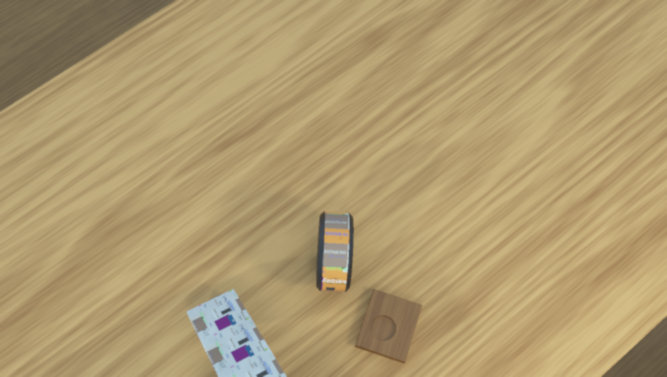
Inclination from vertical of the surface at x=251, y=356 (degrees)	52
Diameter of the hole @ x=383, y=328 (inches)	1
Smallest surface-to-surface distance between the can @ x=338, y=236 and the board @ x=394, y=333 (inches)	1
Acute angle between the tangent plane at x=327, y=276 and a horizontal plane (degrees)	56
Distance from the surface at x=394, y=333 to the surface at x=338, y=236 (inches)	5
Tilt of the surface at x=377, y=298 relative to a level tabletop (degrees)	0
